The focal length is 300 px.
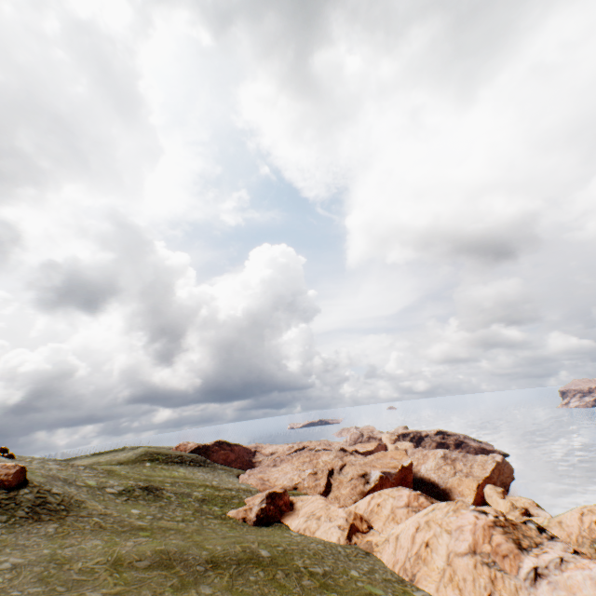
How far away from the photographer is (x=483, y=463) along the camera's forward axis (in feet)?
234

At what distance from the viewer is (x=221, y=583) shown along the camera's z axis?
18.5 metres

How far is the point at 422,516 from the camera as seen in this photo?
1074 inches

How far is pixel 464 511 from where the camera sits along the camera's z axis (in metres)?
25.7

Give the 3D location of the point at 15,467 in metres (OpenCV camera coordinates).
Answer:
(-24.30, 14.61, 25.62)

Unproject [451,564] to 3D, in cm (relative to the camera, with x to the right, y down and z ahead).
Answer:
(1160, 2020, 2256)

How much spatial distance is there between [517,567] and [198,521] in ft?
93.6

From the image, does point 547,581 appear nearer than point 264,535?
Yes

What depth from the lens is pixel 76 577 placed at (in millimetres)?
16188

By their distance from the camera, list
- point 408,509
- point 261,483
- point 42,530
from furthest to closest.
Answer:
point 261,483
point 408,509
point 42,530

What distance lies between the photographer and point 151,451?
69.6 m

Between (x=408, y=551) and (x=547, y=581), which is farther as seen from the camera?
(x=408, y=551)

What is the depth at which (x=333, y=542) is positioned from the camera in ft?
99.4

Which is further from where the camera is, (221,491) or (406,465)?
(406,465)

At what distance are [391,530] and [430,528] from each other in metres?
6.19

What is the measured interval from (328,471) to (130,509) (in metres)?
42.6

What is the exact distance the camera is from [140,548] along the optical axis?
814 inches

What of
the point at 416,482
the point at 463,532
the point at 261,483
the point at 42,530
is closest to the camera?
the point at 42,530

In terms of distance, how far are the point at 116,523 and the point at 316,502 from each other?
83.8 feet

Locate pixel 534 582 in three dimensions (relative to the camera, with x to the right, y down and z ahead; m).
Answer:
(15.50, 18.68, 19.56)

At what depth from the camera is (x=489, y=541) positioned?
2234 cm

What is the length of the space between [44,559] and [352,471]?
53793mm

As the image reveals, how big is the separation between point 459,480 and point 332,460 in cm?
2849
